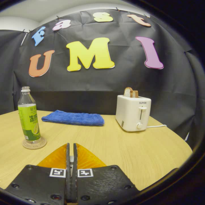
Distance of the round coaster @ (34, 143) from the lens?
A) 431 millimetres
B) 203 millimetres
B) 203 millimetres
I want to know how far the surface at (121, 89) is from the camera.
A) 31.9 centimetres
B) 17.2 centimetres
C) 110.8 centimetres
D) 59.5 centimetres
D) 59.5 centimetres
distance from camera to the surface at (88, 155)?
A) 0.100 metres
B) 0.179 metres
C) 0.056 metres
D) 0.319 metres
A) 0.100 metres
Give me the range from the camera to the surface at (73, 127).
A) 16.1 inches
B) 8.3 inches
A) 16.1 inches
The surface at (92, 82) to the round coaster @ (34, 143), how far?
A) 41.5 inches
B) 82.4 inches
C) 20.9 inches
C) 20.9 inches
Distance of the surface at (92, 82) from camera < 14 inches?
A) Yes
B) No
B) No
